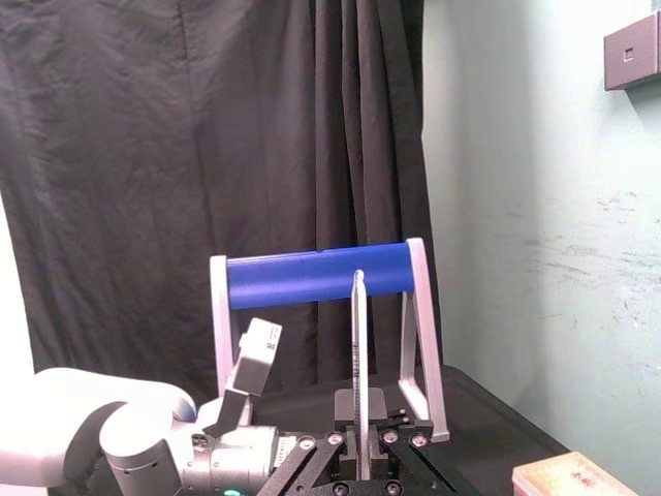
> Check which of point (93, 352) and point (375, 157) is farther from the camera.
point (93, 352)
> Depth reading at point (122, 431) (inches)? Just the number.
13.2
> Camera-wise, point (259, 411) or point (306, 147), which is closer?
point (259, 411)
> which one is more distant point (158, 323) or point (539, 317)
point (158, 323)
